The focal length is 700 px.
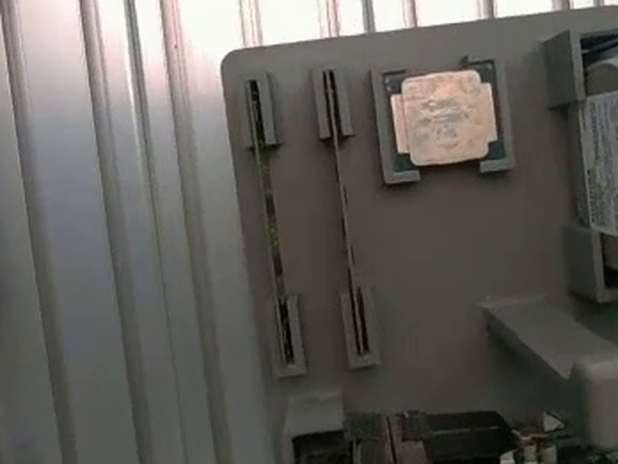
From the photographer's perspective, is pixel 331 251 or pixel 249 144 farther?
pixel 331 251

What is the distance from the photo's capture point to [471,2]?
34.5cm

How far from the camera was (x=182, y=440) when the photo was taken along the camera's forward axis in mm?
368

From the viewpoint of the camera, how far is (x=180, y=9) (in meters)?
0.349

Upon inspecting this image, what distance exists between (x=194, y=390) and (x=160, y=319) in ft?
0.133

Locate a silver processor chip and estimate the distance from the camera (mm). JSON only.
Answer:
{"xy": [441, 116], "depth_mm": 331}

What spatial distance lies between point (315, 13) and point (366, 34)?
1.12 inches

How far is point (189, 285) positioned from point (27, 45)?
0.145 metres

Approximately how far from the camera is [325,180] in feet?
1.142

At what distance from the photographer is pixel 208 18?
0.349 meters

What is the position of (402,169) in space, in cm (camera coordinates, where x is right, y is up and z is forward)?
(4.5, 3.0, 33.7)

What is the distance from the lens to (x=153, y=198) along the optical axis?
35.9 centimetres

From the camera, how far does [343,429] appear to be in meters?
0.324

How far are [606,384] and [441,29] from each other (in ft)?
0.644

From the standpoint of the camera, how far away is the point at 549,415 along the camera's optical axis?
33.1cm

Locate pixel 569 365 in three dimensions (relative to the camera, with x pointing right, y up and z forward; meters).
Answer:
(0.093, -0.048, 0.246)

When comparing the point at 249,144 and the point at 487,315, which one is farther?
the point at 487,315
